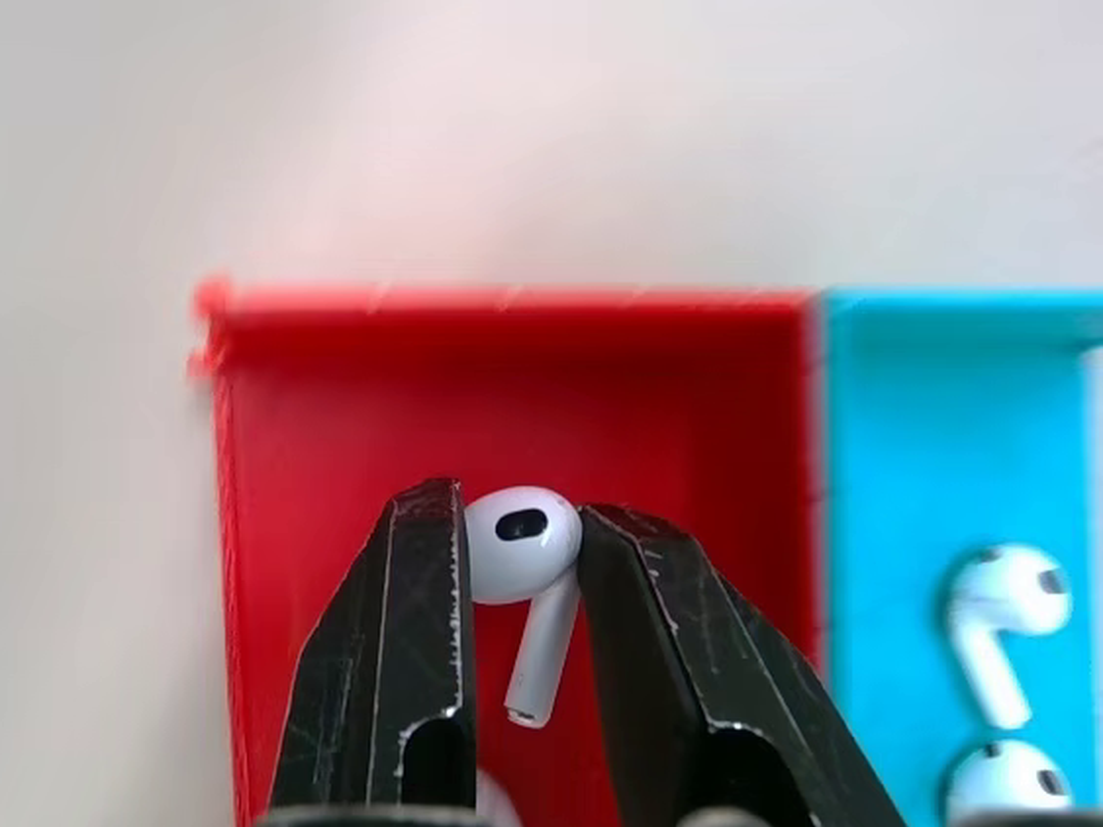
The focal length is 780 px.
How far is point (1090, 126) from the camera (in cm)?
13.3
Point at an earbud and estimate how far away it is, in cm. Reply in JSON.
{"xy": [522, 528], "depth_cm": 9.4}
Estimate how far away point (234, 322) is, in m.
0.09
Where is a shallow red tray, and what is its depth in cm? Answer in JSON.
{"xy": [308, 420], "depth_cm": 11.1}
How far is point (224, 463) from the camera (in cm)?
10.9
